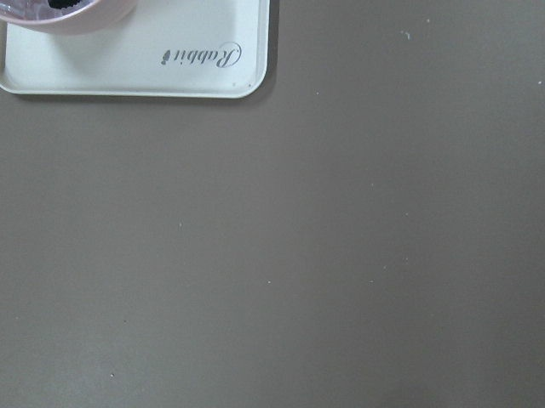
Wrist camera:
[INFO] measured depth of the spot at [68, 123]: 44 centimeters
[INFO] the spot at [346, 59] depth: 42 centimeters
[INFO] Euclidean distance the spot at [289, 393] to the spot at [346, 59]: 36 centimeters
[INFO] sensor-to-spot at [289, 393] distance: 42 centimeters
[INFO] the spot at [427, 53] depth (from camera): 41 centimeters
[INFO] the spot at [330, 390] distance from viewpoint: 42 centimeters
